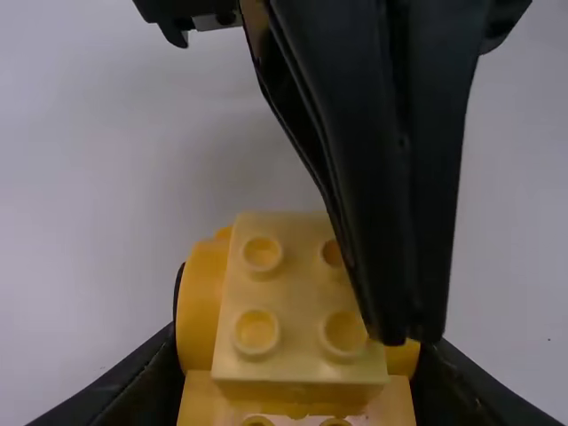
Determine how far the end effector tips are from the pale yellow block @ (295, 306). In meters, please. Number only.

0.032

